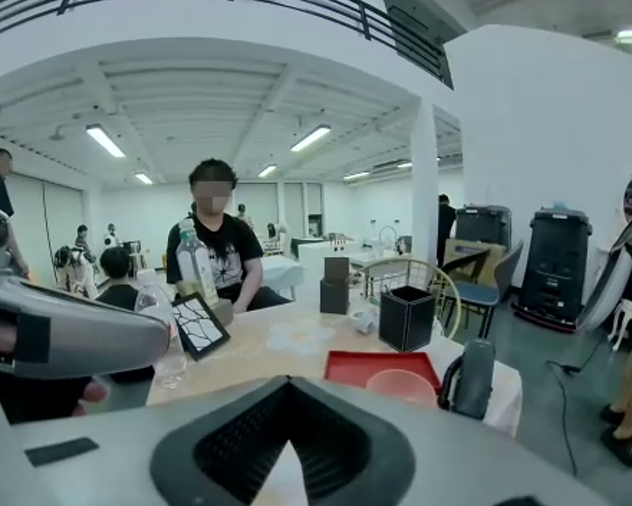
How far away does the cup at pixel (401, 385) sit from the point where this was shot?
0.23m

What's the distance to the tray at pixel (368, 368) from the camera position?
0.37m

Any idea how far the cup at pixel (401, 385) is from the tray at pixel (368, 368)?
0.15m

Does the spot at pixel (476, 151) appear deeper in the image than the spot at pixel (372, 121)?
no

please estimate depth for the spot at pixel (286, 209)
5.12m

Taking 6m as the threshold, is the spot at pixel (443, 212) beyond it from the camera?
no

What's the depth of the spot at pixel (174, 84) in this frame?
1.75m

The spot at pixel (227, 155) and the spot at pixel (231, 186): which of them is farther from the lens?
the spot at pixel (227, 155)

